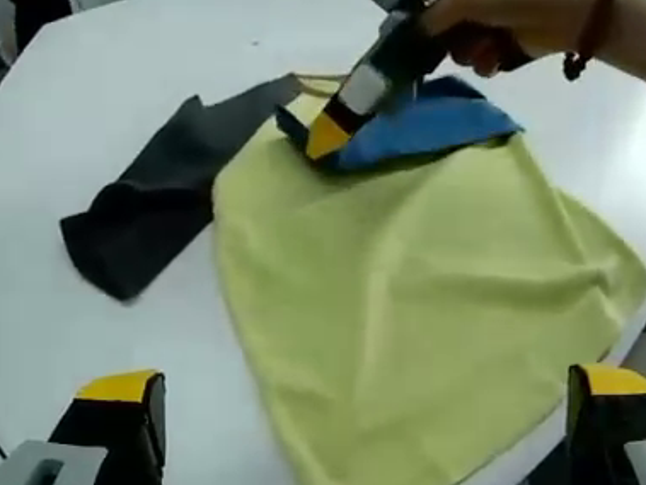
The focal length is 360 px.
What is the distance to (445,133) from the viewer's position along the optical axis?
351 mm

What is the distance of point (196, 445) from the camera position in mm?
168

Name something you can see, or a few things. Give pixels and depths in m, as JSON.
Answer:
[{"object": "white bench", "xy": [62, 315], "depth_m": 0.205}, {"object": "dark grey sleeve", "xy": [155, 188], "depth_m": 0.251}, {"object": "garment", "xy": [403, 281], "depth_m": 0.241}]

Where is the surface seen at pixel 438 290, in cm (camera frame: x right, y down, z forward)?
(7.9, 3.4, 23.9)

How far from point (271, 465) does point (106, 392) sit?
0.12 meters

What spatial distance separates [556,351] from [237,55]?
519 mm

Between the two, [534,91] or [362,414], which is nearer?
[362,414]

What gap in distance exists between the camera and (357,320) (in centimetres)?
22.3

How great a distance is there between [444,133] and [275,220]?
20.6 centimetres

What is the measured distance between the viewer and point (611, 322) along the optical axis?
0.722 ft

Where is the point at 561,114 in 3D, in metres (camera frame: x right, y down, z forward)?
(0.362, -0.191, 0.439)

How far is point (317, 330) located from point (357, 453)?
0.08 metres

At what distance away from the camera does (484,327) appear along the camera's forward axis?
22.2 cm

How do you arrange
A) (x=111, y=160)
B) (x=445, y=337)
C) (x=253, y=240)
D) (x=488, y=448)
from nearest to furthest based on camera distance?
(x=488, y=448), (x=445, y=337), (x=253, y=240), (x=111, y=160)

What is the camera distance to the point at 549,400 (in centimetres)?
18.6

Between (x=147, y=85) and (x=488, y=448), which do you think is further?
(x=147, y=85)

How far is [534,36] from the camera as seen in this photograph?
0.16 meters

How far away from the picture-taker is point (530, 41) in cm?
16.2
